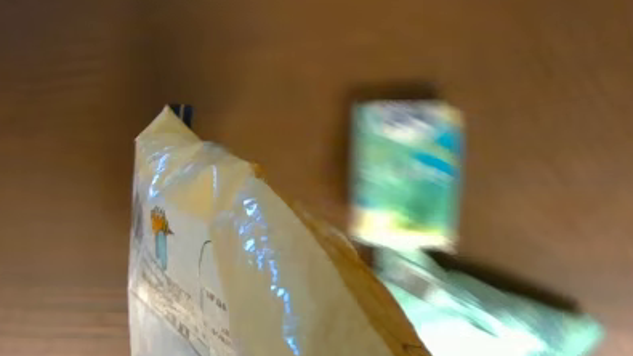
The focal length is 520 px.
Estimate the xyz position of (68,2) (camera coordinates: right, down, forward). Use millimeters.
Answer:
(-171, -121, 361)

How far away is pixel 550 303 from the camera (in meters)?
0.303

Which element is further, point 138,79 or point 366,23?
point 138,79

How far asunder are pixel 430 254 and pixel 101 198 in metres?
0.225

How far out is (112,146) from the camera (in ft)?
1.167

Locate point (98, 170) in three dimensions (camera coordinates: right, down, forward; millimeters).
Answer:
(-152, -5, 358)

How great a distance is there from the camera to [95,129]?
358 mm

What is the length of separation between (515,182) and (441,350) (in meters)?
0.107

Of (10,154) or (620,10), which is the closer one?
(620,10)

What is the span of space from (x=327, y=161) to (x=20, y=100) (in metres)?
0.228

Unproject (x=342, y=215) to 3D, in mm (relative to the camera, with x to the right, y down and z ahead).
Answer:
(16, 24, 326)

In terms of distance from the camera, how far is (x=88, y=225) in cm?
36.0

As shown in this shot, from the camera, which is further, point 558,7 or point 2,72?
point 2,72

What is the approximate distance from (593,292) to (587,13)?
6.20 inches

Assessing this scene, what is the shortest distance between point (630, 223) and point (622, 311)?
51 mm

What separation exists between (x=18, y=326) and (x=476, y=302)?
32.7 cm

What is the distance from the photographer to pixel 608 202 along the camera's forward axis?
0.297m

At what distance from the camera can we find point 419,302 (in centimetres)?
30.5

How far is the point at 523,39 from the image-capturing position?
30.5cm

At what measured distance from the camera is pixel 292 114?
331mm

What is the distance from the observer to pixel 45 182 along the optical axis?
0.367 meters
